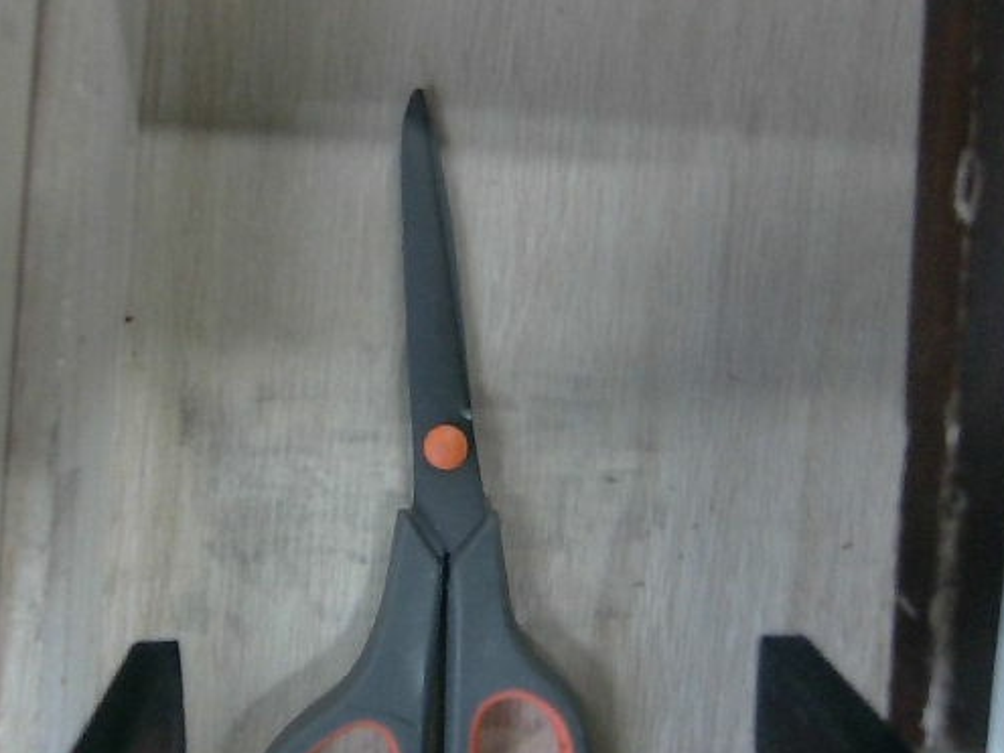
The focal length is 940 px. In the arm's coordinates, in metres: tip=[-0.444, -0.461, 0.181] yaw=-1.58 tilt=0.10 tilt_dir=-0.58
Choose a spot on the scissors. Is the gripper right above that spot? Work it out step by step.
Scissors: pixel (447, 654)
Going straight down, the gripper lands at: (434, 570)
Offset right in the picture ~ 0.003 m
Offset up in the picture ~ -0.019 m
Picture right, in the arm's axes = (cos(yaw), sin(yaw)) = (cos(-1.58), sin(-1.58)) = (-0.009, -1.000)
Picture up, in the arm's axes = (-sin(yaw), cos(yaw)) = (1.000, -0.009)
Move = offset right * picture right + offset up * picture up = 0.003 * (-0.009, -1.000) + (-0.019) * (1.000, -0.009) = (-0.019, -0.003) m
Target = tip + move = (-0.444, -0.461) + (-0.019, -0.003) = (-0.463, -0.464) m
Length of the move = sqrt((-0.019)**2 + (-0.003)**2) = 0.019 m
Lined up (within 0.02 m)? 0.019 < 0.02, so yes
